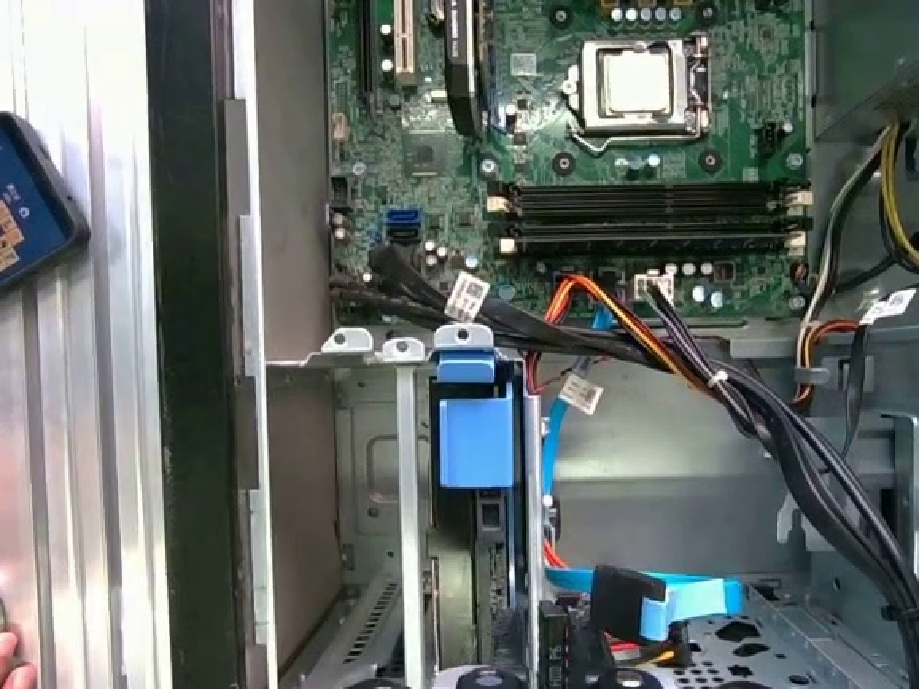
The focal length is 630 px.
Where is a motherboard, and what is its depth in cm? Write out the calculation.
Position in the image: (528, 144)
Edge pixels: (331, 159), (806, 159)
Size in the image = 806 - 331 = 475 px
True size ≈ 24.5 cm
Depth = focal length · true size / size in the image = 630 · 24.5 / 475 = 32.5 cm
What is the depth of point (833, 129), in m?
0.321
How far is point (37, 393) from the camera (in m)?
0.345
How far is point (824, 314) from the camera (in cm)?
33.2
